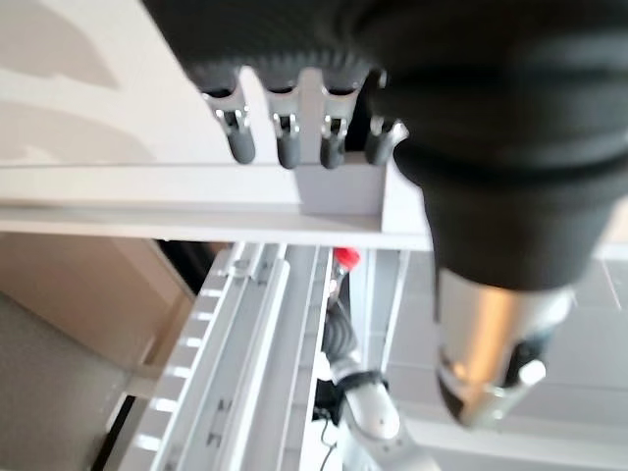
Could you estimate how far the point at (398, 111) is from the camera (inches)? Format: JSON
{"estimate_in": 2.5}
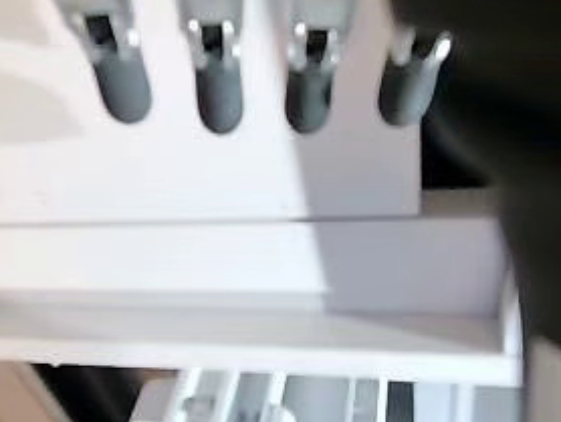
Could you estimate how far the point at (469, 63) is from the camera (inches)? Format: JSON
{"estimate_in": 2.6}
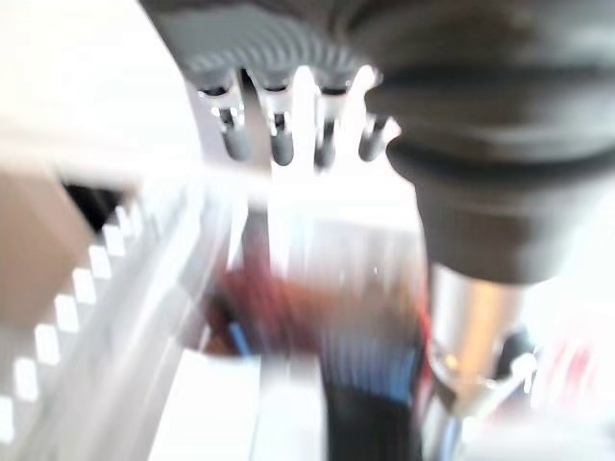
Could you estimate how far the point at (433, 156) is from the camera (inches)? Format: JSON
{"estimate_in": 2.6}
